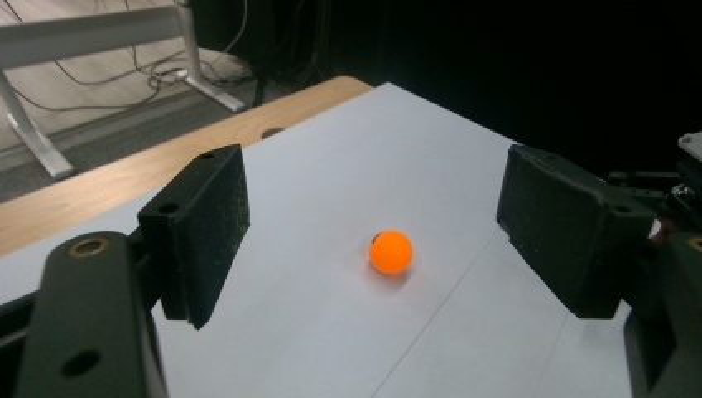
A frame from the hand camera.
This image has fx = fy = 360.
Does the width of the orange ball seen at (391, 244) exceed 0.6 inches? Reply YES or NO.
YES.
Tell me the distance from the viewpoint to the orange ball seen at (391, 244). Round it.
About 13 inches.
